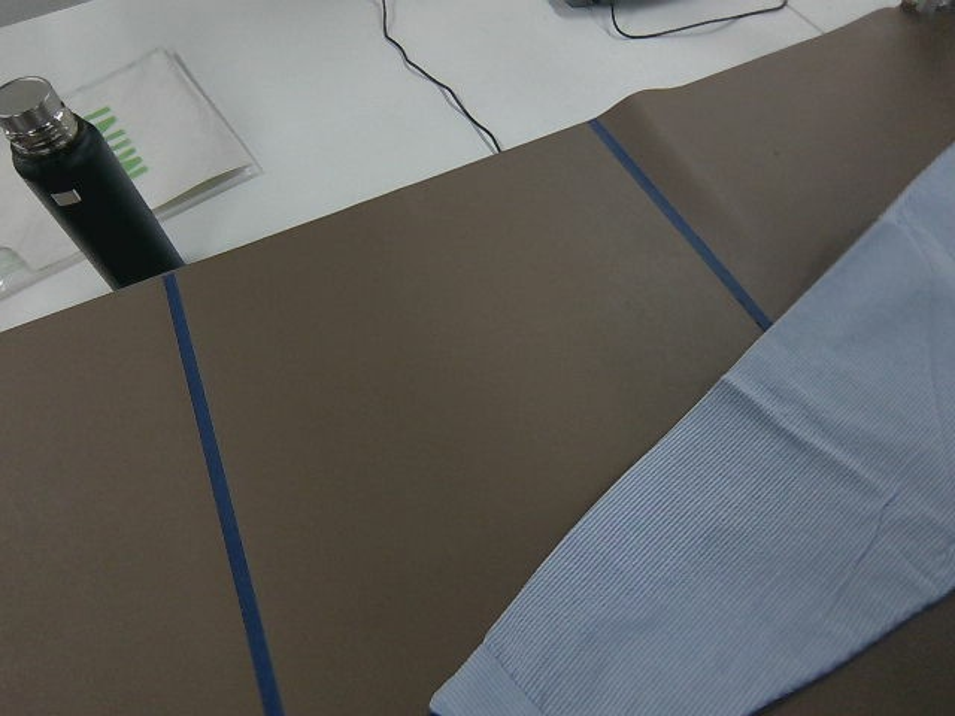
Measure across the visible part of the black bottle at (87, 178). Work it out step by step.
Actual size ≈ 6.0 cm
Endpoints: (48, 208), (115, 157)
Size in the image = √((115 − 48)² + (208 − 157)²) = 84 px
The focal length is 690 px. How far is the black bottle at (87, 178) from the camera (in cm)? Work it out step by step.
Depth = focal length × actual size ÷ size in the image = 690 × 6.0 ÷ 84 = 49.3 cm
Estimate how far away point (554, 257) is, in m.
0.515
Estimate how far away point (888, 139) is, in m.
0.578
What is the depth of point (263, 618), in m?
0.370
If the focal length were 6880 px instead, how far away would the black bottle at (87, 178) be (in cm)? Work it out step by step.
Depth = focal length × actual size ÷ size in the image = 6880 × 6.0 ÷ 84 = 491.4 cm
